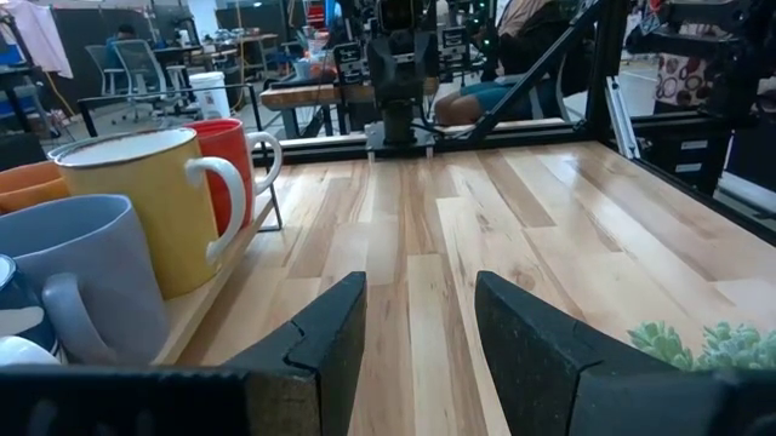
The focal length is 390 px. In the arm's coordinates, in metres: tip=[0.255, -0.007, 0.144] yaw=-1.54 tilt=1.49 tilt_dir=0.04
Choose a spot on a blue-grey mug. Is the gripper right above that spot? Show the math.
Blue-grey mug: pixel (74, 242)
Where the gripper would land: below the picture
Gap right in the picture: about -0.174 m
Gap up in the picture: about 0.083 m
Picture right, in the arm's axes = (cos(yaw), sin(yaw)) = (cos(-1.54), sin(-1.54)) = (0.031, -1.000)
Picture up, in the arm's axes = (-sin(yaw), cos(yaw)) = (1.000, 0.031)
Move = gap right * picture right + gap up * picture up = -0.174 * (0.031, -1.000) + 0.083 * (1.000, 0.031) = (0.078, 0.177) m
New position = tip + move = (0.255, -0.007) + (0.078, 0.177) = (0.333, 0.170) m
Length of the move = sqrt(0.078^2 + 0.177^2) = 0.193 m
Lined up (within 0.02 m)? 0.193 >= 0.02, so no
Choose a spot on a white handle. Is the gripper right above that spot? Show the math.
White handle: pixel (200, 164)
Where the gripper would land: below the picture
Gap right in the picture: about -0.149 m
Gap up in the picture: about 0.185 m
Picture right, in the arm's axes = (cos(yaw), sin(yaw)) = (cos(-1.54), sin(-1.54)) = (0.031, -1.000)
Picture up, in the arm's axes = (-sin(yaw), cos(yaw)) = (1.000, 0.031)
Move = gap right * picture right + gap up * picture up = -0.149 * (0.031, -1.000) + 0.185 * (1.000, 0.031) = (0.180, 0.155) m
New position = tip + move = (0.255, -0.007) + (0.180, 0.155) = (0.435, 0.148) m
Length of the move = sqrt(0.180^2 + 0.155^2) = 0.238 m
Lined up (within 0.02 m)? 0.238 >= 0.02, so no
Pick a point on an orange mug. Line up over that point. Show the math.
Orange mug: pixel (227, 144)
Where the gripper would land: below the picture
Gap right in the picture: about -0.166 m
Gap up in the picture: about 0.274 m
Picture right, in the arm's axes = (cos(yaw), sin(yaw)) = (cos(-1.54), sin(-1.54)) = (0.031, -1.000)
Picture up, in the arm's axes = (-sin(yaw), cos(yaw)) = (1.000, 0.031)
Move = gap right * picture right + gap up * picture up = -0.166 * (0.031, -1.000) + 0.274 * (1.000, 0.031) = (0.269, 0.174) m
New position = tip + move = (0.255, -0.007) + (0.269, 0.174) = (0.524, 0.167) m
Length of the move = sqrt(0.269^2 + 0.174^2) = 0.320 m
Lined up before moving (within 0.02 m)? 0.320 >= 0.02, so no
